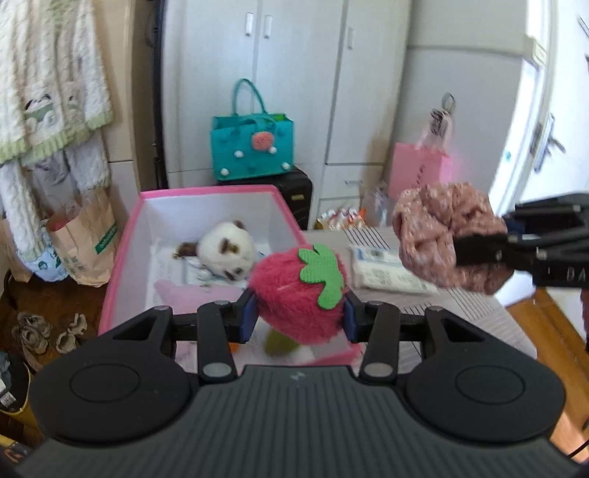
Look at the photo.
Depth to the white panda plush @ (224, 252), please. No need to be exact. 31 centimeters
which one closer to camera, the white wipes pack @ (383, 272) or the pale pink plush @ (191, 295)? the pale pink plush
How far does the camera sit from the point at (190, 128)? No need to be exact. 93 centimeters
I want to know how far the red plush strawberry @ (295, 298) is from the camera. No need to be exact. 12 centimeters
Between the pink box @ (122, 250) and the striped table @ (475, 312), which is further from where the shot was taken? the striped table
